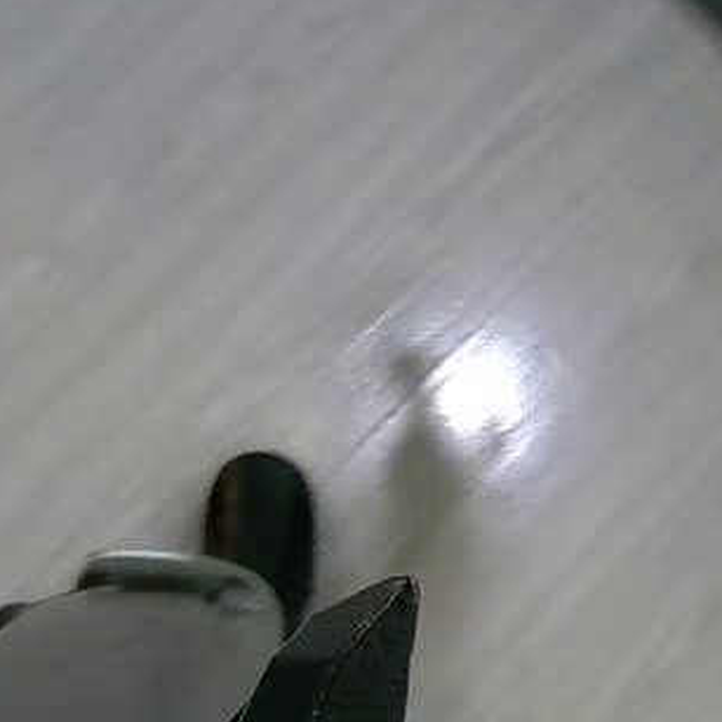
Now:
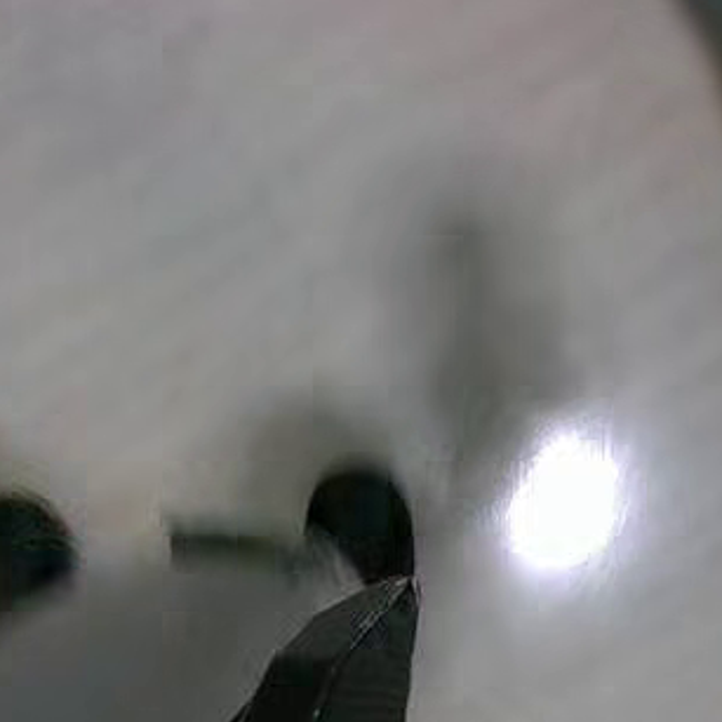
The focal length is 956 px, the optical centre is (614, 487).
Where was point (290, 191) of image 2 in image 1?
out of view
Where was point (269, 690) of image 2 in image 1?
on the gripper
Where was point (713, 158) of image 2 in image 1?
out of view
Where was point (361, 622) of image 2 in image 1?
on the gripper
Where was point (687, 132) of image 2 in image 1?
out of view
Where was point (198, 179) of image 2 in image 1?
out of view
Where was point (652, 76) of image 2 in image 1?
out of view
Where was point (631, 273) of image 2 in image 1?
out of view
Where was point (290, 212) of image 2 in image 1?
out of view
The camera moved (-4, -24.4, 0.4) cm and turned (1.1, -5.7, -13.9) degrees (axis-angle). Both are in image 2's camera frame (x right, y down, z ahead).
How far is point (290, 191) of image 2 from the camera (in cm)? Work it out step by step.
In image 1: out of view, so can't triangulate
Depth: about 58.9 cm
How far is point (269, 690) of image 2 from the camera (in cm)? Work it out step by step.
In image 1: it moves with the camera, so can't triangulate
Depth: about 8.4 cm
